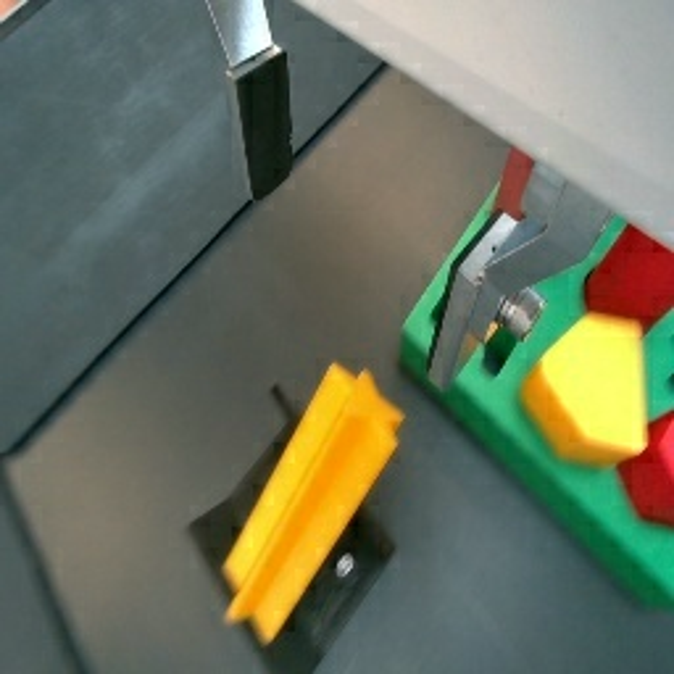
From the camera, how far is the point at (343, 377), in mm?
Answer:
249 mm
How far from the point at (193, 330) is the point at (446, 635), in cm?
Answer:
29.7 cm
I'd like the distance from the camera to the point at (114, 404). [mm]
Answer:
389 mm
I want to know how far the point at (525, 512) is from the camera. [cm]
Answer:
32.5 cm
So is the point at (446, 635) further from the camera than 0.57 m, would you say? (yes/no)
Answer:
No
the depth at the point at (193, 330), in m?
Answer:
0.404 m
